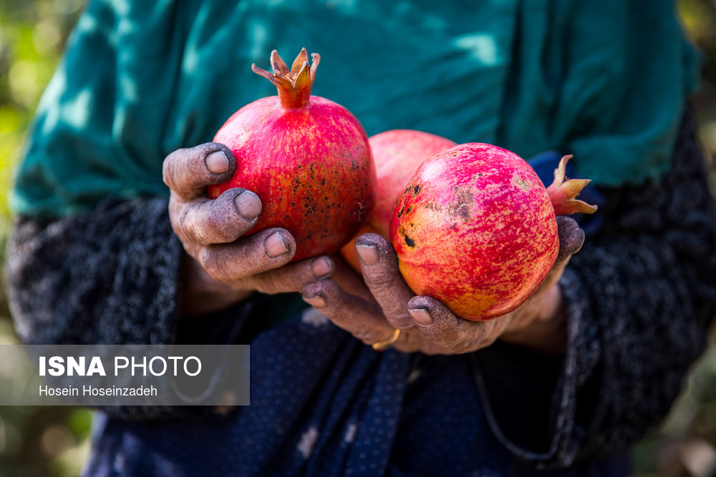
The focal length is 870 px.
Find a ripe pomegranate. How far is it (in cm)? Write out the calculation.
Location: (301, 161)
Edge pixels: (271, 52), (337, 249)
Apparent size = sqrt((337 - 271)^2 + (249 - 52)^2) = 208 px
Actual size: about 11.0 cm
Distance from the camera = focal length * actual size / apparent size = 870 * 11.0 / 208 = 46.0 cm
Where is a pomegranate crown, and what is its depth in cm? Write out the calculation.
Location: (291, 78)
Edge pixels: (271, 51), (308, 103)
Apparent size = sqrt((308 - 271)^2 + (103 - 51)^2) = 64 px
Actual size: about 3.3 cm
Distance from the camera = focal length * actual size / apparent size = 870 * 3.3 / 64 = 44.9 cm
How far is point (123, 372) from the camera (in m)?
0.569
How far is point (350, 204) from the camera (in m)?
0.466
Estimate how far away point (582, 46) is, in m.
0.613
